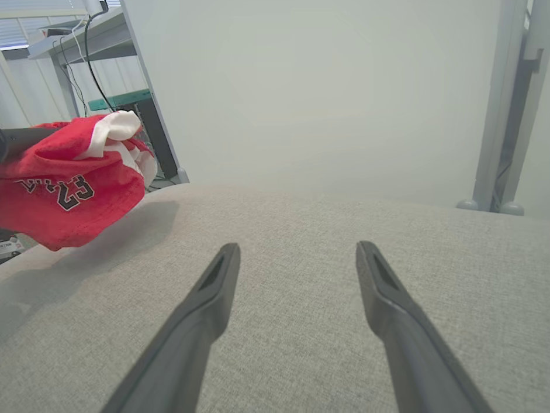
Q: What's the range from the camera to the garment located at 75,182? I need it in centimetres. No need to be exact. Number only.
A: 30
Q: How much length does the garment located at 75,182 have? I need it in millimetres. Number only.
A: 165
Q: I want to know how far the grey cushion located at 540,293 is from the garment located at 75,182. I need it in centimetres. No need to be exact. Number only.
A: 42
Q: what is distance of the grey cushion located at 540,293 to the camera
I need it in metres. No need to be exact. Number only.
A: 0.20
